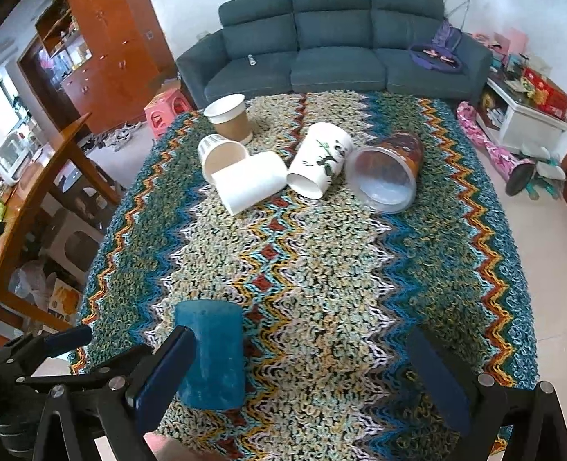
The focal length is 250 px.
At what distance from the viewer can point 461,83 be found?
1.07m

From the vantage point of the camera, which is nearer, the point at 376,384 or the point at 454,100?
the point at 376,384

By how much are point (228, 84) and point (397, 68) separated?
1.03 meters

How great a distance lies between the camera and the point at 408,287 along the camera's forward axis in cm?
24.2

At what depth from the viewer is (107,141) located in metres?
2.15

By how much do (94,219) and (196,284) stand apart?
5.657ft

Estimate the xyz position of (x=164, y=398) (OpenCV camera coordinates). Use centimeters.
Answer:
(-4.7, 6.2, 7.3)

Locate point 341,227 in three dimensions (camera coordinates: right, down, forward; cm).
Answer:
(7.0, -0.4, 30.1)

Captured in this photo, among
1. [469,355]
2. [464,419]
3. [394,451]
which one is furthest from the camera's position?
[469,355]

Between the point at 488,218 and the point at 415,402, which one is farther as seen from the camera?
the point at 488,218

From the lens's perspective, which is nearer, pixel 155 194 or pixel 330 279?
pixel 330 279

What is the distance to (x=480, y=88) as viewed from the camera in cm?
106.4

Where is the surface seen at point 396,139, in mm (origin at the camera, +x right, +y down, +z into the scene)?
(139, -118, 281)

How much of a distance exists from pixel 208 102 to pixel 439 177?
1.61 metres

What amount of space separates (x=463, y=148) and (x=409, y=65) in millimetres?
1267

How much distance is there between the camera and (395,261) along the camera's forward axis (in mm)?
262

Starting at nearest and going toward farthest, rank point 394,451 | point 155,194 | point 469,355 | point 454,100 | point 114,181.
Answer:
point 394,451 < point 469,355 < point 155,194 < point 454,100 < point 114,181

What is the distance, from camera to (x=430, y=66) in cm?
108.0

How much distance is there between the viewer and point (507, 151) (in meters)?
0.93

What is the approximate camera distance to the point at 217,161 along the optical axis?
0.34 meters

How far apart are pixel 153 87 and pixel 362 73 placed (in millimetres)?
1864

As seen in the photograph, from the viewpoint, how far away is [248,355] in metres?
0.23

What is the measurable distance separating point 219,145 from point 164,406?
1.043 feet
